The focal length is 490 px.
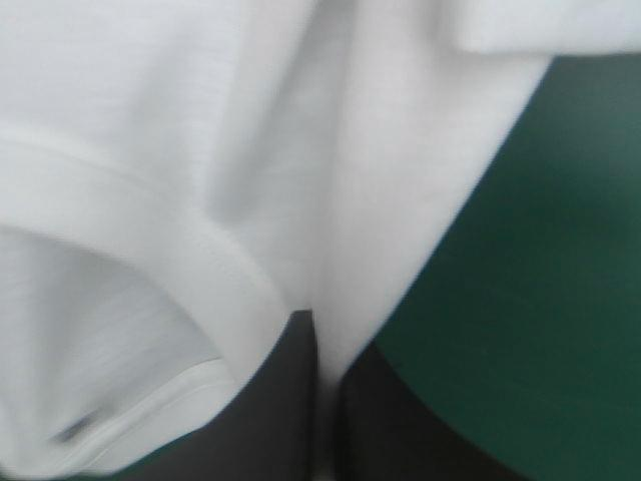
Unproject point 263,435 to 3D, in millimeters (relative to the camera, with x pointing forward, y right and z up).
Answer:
(70, -8, -30)

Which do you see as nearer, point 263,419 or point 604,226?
point 263,419

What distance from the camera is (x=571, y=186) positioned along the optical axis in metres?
0.11

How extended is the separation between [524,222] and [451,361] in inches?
1.90

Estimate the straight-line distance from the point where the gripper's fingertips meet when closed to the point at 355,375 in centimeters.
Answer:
3.4

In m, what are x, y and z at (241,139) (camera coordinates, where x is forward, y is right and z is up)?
(0.120, -0.019, 0.019)

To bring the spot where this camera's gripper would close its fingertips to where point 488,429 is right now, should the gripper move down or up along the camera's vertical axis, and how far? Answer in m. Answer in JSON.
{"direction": "down", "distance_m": 0.032}

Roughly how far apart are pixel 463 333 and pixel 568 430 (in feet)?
0.14

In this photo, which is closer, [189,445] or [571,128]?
[189,445]

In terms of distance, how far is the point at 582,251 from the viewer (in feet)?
0.39

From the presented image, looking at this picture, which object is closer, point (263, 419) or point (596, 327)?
point (263, 419)

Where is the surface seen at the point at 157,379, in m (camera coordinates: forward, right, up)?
(0.152, -0.049, -0.049)

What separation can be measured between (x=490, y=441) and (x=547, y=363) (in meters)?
0.04

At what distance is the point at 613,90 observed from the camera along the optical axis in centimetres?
10.2

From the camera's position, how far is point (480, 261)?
0.13m

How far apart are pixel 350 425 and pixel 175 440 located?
108mm

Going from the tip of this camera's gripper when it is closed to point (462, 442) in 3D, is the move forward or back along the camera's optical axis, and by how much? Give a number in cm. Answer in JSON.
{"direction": "back", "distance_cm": 5.3}

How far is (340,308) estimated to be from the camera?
0.384ft

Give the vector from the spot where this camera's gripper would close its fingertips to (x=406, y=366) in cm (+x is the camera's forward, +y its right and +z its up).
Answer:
(2.6, 2.4, -1.2)

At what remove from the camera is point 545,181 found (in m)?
0.11

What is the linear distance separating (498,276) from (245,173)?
6.9 cm

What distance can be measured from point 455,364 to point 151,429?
0.312ft

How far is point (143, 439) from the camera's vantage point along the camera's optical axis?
0.512 feet

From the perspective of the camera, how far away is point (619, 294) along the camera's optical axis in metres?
0.12

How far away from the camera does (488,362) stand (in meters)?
0.14
